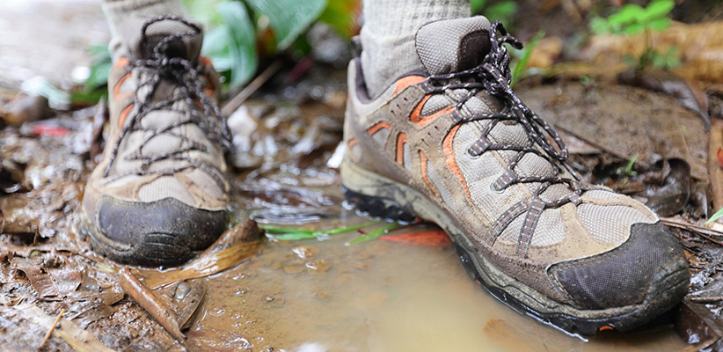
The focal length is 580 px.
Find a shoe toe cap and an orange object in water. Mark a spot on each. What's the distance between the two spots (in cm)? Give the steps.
Shoe toe cap: pixel (627, 272), depth ≈ 36.9 cm
Orange object in water: pixel (421, 238), depth ≈ 51.3 cm
Gap across the image ≈ 11.7 cm
Depth gap = 51.3 - 36.9 = 14.4 cm
Straight-line distance = sqrt(gap across the image^2 + depth gap^2) = sqrt(11.7^2 + 14.4^2) = 18.6 cm
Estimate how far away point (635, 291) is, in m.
0.367
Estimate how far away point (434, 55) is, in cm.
44.9
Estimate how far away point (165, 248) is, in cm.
44.9
